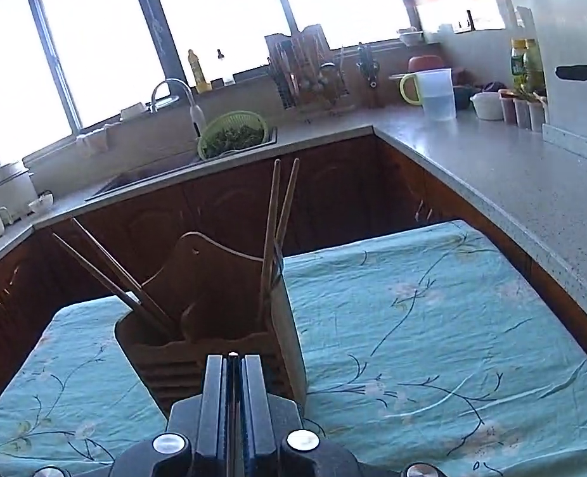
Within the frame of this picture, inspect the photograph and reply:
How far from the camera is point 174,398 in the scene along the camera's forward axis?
0.341 m

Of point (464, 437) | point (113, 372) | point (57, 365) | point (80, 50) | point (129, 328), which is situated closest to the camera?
point (464, 437)

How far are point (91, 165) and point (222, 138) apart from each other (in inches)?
31.65

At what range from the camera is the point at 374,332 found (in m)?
0.441

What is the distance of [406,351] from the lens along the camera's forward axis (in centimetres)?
39.8

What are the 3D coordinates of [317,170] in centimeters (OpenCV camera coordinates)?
(8.7, -23.9, 135.9)

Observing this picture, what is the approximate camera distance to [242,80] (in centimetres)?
178.5

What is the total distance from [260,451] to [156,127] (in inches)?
75.86

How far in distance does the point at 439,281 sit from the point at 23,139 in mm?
2413

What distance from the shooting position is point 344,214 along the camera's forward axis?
1430 millimetres

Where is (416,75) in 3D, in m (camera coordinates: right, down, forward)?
(0.405, -0.515, 1.128)

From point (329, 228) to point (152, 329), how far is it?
1.145 m

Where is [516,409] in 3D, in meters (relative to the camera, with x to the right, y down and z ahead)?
(0.209, 0.147, 0.288)

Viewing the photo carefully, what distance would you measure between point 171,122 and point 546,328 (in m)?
1.781

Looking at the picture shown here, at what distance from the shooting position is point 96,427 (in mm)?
372

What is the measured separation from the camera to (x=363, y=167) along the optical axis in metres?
1.359

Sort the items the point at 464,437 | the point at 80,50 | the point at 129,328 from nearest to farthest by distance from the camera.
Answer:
1. the point at 464,437
2. the point at 129,328
3. the point at 80,50

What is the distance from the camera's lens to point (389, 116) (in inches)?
53.26

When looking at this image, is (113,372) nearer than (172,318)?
No

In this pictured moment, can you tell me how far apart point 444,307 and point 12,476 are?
0.558m

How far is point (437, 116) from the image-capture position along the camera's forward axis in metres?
1.147

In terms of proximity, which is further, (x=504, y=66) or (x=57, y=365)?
(x=504, y=66)

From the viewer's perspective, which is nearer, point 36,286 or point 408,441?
point 408,441
